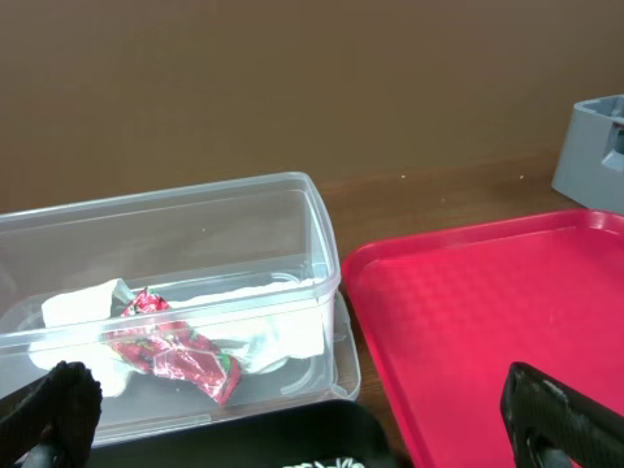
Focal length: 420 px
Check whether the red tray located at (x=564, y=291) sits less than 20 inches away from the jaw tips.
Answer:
yes
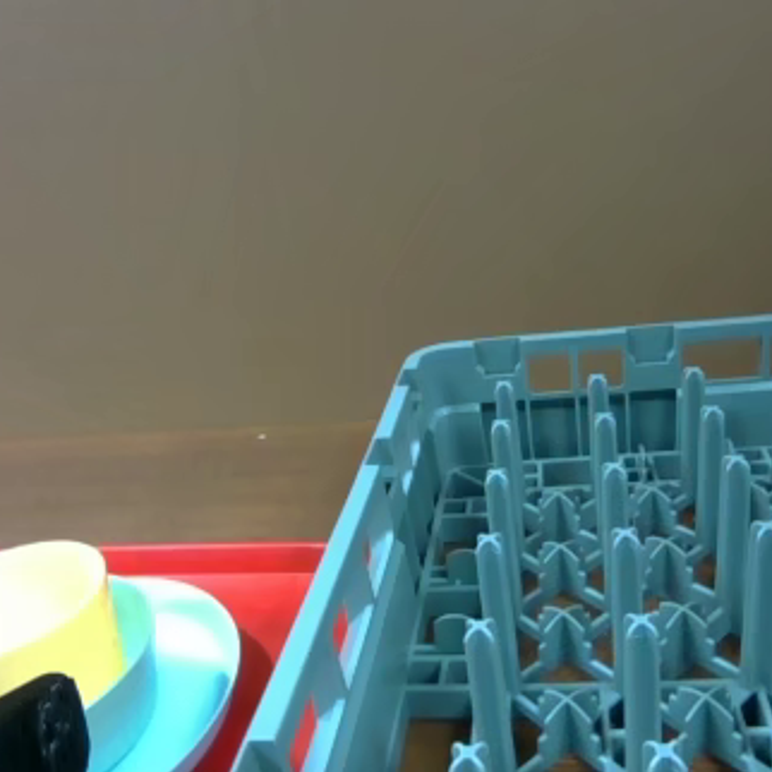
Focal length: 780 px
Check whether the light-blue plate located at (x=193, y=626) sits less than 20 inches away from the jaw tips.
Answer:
yes
